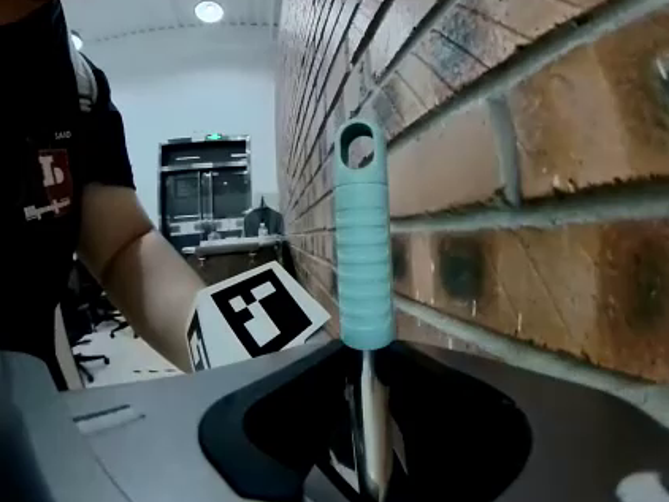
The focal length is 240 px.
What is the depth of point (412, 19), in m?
0.130
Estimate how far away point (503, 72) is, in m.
0.082
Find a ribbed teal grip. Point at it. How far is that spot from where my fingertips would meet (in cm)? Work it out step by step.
Where the fingertips would meet: pixel (354, 337), depth: about 10.7 cm
Ribbed teal grip: pixel (362, 190), depth: about 10.0 cm
Ahead = object depth - fingertip depth = 10.0 - 10.7 = -0.7 cm
Right of the fingertips: about 0.4 cm
Down from the fingertips: about -6.8 cm
Distance = sqrt(ahead^2 + right^2 + down^2) = sqrt((-0.7)^2 + 0.4^2 + (-6.8)^2) = 6.8 cm
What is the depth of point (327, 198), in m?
0.402
